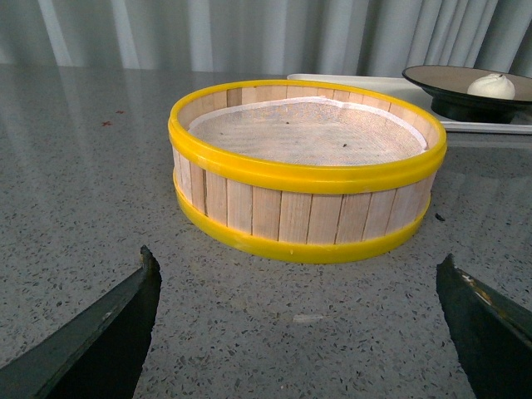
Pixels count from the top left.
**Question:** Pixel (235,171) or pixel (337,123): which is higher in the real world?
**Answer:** Pixel (235,171) is higher.

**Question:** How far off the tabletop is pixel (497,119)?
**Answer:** It's 17 mm up.

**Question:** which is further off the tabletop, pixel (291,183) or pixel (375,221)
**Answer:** Pixel (291,183) is higher.

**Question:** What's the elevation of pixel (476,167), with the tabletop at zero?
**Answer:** It's 0 mm up.

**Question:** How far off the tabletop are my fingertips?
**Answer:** The tips are 73 mm up.

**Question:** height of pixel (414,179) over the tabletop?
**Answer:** It's 55 mm up.

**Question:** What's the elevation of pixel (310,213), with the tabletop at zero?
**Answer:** Its height is 38 mm.

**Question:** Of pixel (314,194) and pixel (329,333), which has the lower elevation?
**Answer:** It's pixel (329,333).

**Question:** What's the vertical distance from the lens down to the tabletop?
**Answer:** The camera is at 145 mm.

